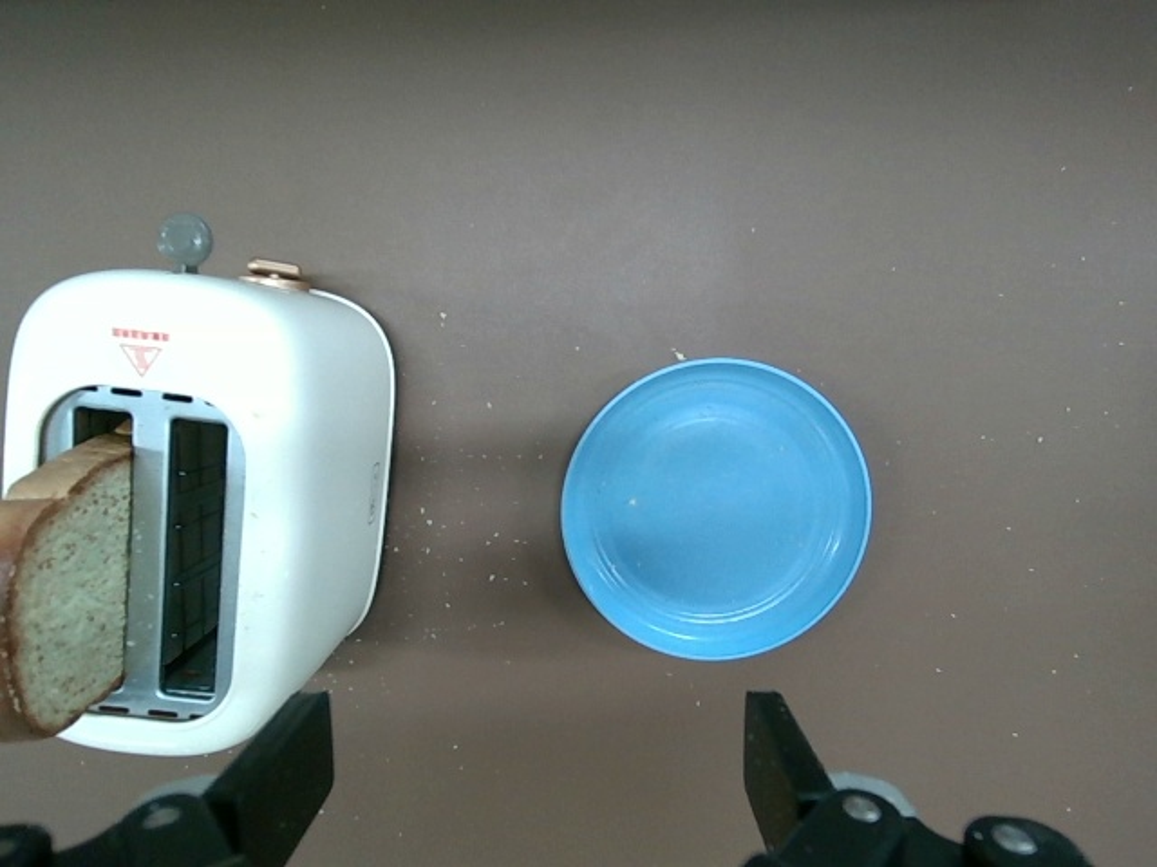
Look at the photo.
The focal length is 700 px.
Q: Given that the toaster won't move, must the bread slice go left or right to reach it? Answer in JSON.
A: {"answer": "right"}
Q: Assess: is the blue plate at x=716, y=492 too wide for a finger spread of 80 millimeters? Answer in JSON.
A: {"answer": true}
Q: In the image, should the toaster move up or down to reach the bread slice? Answer in JSON.
A: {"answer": "down"}
Q: compared to the toaster, is the blue plate at x=716, y=492 farther from or closer to the camera? Answer in JSON.
A: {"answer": "farther"}
Q: Which way along the image's horizontal axis does the blue plate at x=716, y=492 need to go to meet the bread slice? Reply with left or right. Answer in JSON.
A: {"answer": "left"}
